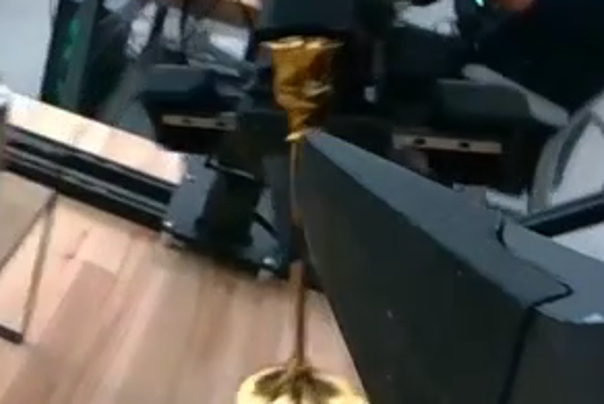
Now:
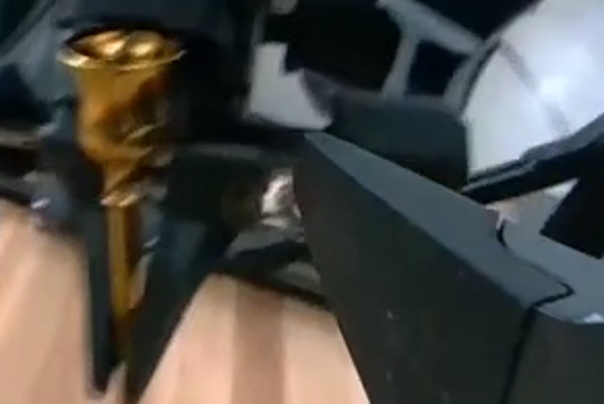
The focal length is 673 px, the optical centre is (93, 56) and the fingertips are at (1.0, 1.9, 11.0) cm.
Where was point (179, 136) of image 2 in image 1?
[333, 107]
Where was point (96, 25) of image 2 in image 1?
[277, 34]
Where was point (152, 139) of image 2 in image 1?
[320, 100]
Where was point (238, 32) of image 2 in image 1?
[369, 44]
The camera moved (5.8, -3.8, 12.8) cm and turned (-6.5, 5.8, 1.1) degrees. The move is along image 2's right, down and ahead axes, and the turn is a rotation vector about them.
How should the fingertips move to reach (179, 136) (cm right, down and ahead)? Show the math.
Same point in image 1: (333, 107)
Lens distortion: small
Without the rotation = (333, 107) rotated by (6.5, -5.8, -1.1) degrees = (258, 26)
Shift in y = 26 - 136 = -110 px
Pixels from centre = 26 - 56 = -30 px
Depth = (focal length * move down - pixels from centre * move ahead) / shift = (673 * (-3.8) - (-30) * 12.8) / (-110) = (-2557.4 - (-384)) / (-110) = -2173.4 / (-110) = 19.8 cm
Right of the camera = (x - centre x) * depth / focal length = (179 - 93) * 19.8 / 673 = 2.5 cm
Down from the camera = (y - centre y) * depth / focal length = (136 - 56) * 19.8 / 673 = 2.4 cm
Offset = (right, down, depth) - fingertips = (2.5, 2.4, 19.8) - (1.0, 1.9, 11.0) = (1.5, 0.5, 8.8) cm
Between the fingers? no
